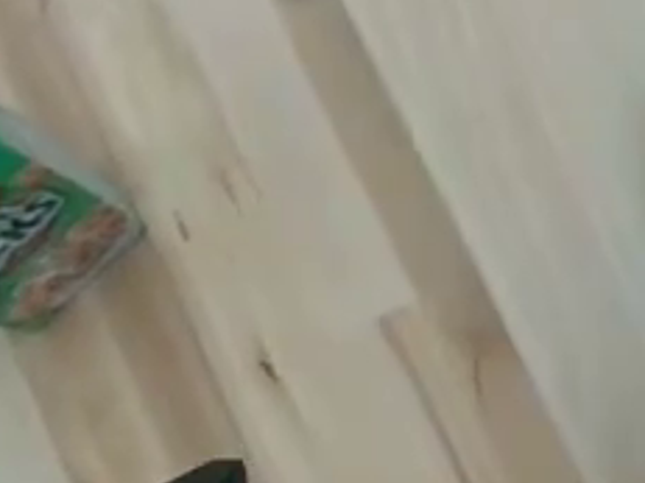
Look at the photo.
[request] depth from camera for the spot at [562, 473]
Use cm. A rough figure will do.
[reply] 36cm
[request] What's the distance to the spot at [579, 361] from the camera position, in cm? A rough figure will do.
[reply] 23cm
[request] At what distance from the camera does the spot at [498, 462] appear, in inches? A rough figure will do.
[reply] 15in
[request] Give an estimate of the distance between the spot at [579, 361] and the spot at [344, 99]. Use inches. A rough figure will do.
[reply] 9in
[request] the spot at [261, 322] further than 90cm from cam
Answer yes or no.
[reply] no
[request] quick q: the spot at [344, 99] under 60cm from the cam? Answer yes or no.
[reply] yes
